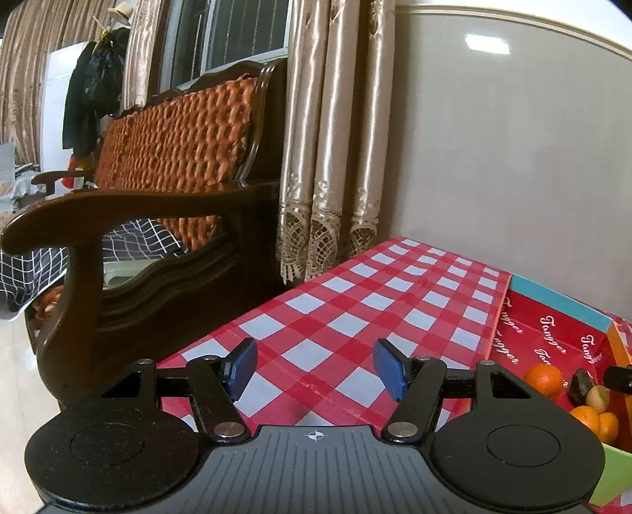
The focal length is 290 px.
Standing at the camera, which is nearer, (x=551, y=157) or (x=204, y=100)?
(x=551, y=157)

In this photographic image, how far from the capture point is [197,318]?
607 mm

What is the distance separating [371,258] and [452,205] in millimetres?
246

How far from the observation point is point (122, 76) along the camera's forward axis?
1300 mm

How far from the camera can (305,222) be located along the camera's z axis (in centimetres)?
58.7

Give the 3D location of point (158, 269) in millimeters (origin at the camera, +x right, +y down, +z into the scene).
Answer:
(-327, -6, 557)

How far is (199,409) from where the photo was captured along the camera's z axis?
0.067 metres

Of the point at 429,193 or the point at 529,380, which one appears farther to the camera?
the point at 429,193

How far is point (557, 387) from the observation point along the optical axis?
167 millimetres

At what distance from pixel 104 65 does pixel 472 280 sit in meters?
2.262

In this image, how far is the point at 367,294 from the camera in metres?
0.352

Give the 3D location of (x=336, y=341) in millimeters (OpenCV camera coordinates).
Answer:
(20, 63, 264)

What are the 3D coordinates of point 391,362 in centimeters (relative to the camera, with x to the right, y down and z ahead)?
(3.1, 3.6, 11.2)

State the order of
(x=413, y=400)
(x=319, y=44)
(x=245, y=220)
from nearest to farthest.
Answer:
(x=413, y=400), (x=319, y=44), (x=245, y=220)

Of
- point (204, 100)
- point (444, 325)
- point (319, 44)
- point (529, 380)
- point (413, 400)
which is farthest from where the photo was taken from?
point (204, 100)

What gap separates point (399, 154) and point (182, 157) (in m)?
0.614

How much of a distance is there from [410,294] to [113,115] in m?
2.074

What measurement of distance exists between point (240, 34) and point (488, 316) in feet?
4.993

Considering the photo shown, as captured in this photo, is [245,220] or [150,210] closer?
[150,210]

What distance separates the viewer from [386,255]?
1.560ft

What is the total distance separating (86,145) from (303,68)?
1786mm

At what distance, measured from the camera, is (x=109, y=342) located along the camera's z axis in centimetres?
43.7

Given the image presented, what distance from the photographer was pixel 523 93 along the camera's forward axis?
1.251 ft
